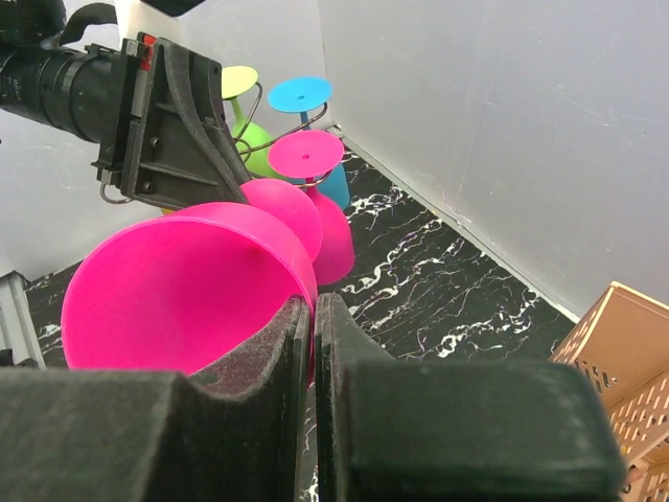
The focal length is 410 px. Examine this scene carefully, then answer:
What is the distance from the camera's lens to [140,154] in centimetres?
25.7

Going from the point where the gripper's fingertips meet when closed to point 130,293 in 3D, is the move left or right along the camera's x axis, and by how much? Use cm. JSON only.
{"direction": "left", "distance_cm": 6.9}

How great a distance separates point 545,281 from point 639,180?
23.2 cm

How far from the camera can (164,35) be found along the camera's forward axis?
0.27 metres

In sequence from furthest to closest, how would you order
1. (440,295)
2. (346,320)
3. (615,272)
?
(440,295), (615,272), (346,320)

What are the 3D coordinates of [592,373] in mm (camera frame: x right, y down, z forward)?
(293, 136, 465)

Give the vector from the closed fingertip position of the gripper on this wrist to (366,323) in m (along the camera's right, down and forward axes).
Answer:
(0.058, 0.094, 0.515)

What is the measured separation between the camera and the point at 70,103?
0.27 metres

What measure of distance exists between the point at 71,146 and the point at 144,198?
0.56 metres

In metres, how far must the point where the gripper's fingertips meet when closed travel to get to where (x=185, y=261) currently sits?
0.06

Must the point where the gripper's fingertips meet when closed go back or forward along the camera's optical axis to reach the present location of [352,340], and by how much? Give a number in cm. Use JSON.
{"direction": "back", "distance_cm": 5.3}

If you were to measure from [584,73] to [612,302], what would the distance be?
10.96 inches

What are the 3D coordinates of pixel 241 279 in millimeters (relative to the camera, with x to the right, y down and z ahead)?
(-42, 11, 185)

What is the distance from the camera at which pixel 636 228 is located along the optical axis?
20.36 inches

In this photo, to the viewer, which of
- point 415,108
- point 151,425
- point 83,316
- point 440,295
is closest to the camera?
point 151,425

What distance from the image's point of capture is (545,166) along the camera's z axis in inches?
22.91

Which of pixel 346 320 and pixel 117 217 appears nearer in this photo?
pixel 346 320

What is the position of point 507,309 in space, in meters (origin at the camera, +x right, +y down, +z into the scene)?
(0.278, 0.087, 0.661)

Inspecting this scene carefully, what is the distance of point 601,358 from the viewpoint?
438 millimetres

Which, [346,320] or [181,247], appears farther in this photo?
[181,247]

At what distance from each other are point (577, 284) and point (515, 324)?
11.2 centimetres

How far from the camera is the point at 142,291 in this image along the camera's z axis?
0.16m

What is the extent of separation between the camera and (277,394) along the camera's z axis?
0.08m

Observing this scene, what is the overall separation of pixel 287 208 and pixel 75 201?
664 millimetres

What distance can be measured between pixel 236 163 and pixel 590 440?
0.28m

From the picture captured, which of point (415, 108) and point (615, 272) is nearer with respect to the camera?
point (615, 272)

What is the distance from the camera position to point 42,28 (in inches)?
9.80
